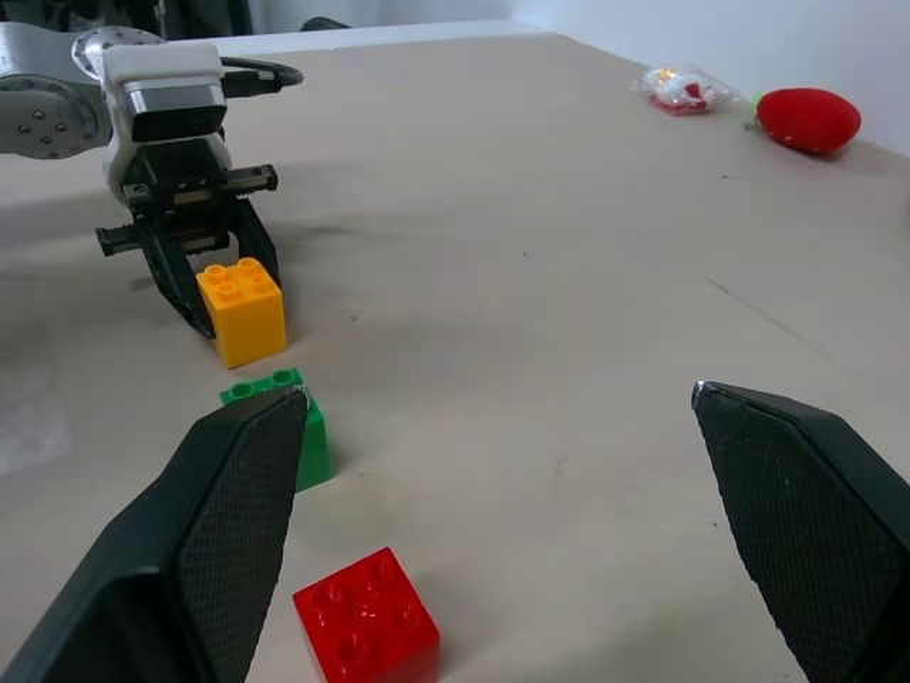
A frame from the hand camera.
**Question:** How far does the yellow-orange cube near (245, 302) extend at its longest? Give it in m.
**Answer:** I'd put the yellow-orange cube near (245, 302) at 0.045 m.

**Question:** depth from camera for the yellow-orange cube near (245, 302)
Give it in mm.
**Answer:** Depth: 251 mm.

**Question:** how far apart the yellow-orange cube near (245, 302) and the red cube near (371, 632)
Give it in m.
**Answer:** Roughly 0.156 m in a straight line.

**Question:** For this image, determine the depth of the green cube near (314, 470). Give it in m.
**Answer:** The camera is 0.214 m from the green cube near (314, 470).

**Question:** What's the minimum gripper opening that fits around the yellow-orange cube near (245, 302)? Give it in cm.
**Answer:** That'd be about 3.2 cm.

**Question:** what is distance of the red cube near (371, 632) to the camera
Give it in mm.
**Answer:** Looks like 151 mm.

